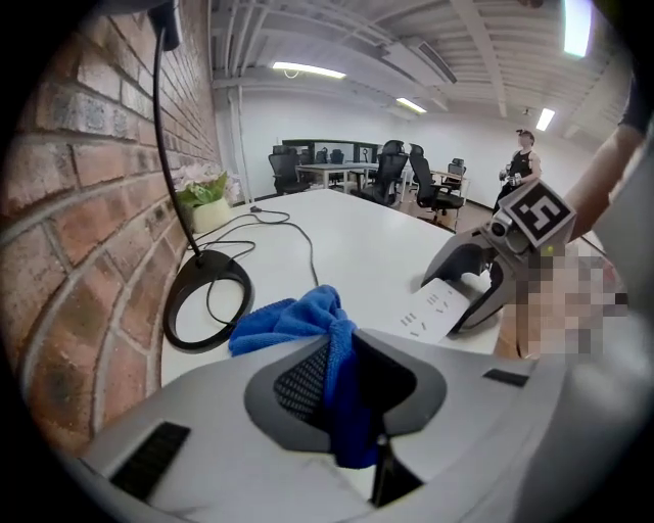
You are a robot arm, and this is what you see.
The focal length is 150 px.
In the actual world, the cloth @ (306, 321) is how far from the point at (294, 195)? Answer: About 0.6 metres
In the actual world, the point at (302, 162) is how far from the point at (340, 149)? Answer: About 1.1 metres
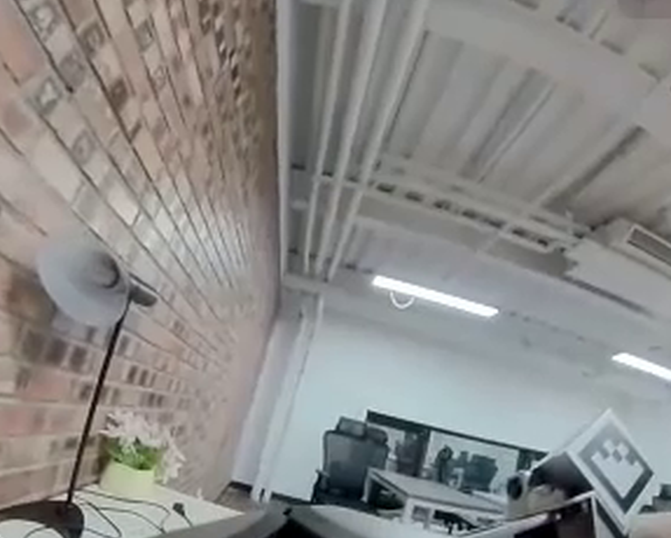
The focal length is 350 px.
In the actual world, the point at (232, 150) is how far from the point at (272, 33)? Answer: About 0.5 metres
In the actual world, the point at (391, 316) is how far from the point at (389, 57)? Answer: About 2.8 metres
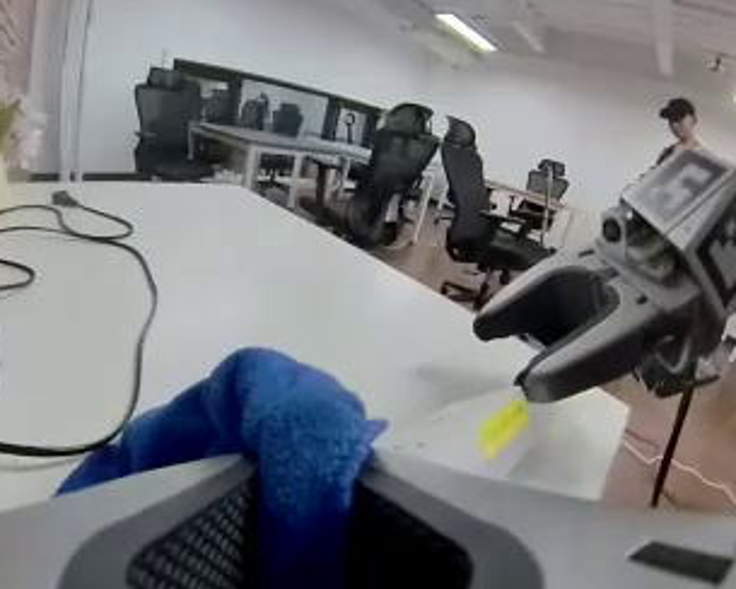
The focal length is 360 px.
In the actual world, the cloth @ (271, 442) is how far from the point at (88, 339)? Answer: About 0.2 metres
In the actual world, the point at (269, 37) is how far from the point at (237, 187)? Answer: About 3.7 metres
